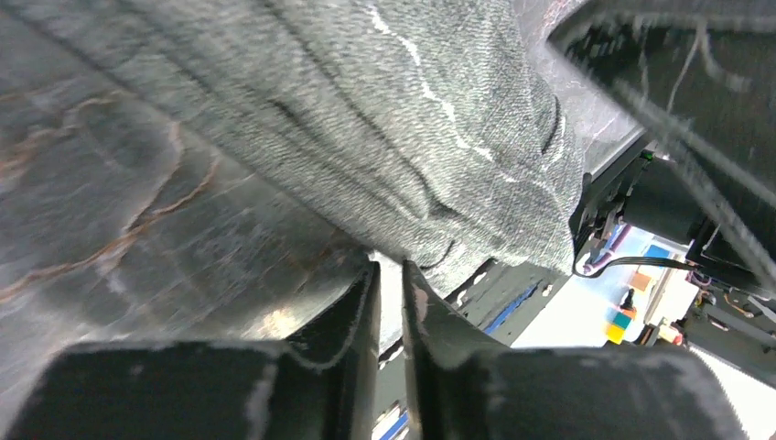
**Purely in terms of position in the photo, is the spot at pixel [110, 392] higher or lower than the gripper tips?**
Lower.

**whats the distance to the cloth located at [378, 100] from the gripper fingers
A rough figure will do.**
73 mm.

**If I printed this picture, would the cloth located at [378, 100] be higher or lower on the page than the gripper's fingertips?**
Higher.

